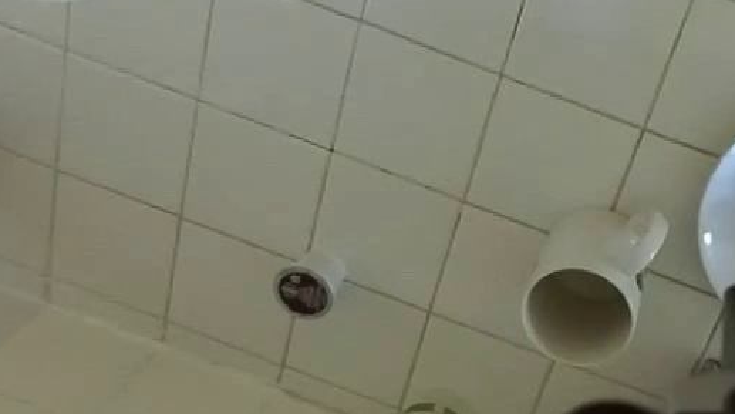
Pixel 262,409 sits 953 mm from the camera.
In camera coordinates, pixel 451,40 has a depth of 767 mm.
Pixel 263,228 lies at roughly 904 mm from the camera.
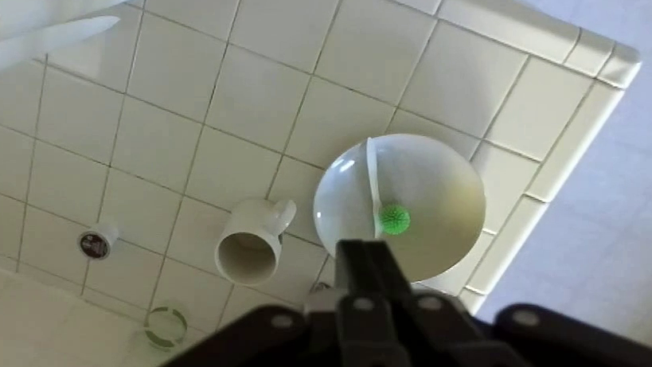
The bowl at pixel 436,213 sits 776 mm from the camera.
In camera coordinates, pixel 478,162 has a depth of 760 mm.
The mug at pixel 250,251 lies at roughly 767 mm from the camera.
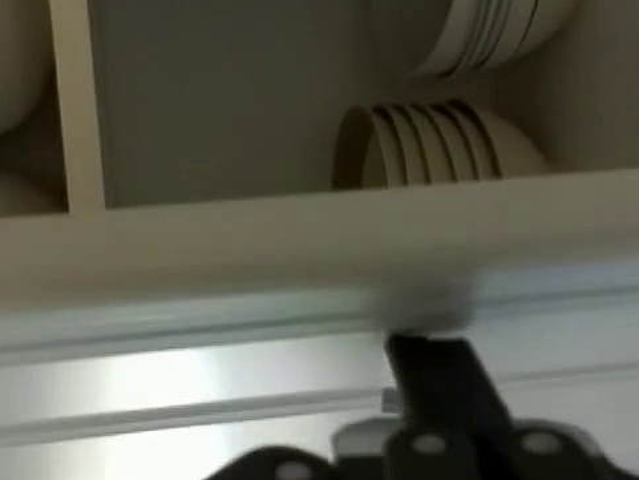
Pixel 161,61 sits 723 mm from the camera.
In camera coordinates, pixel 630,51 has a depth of 584 mm.
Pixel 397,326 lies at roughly 168 mm from the camera.
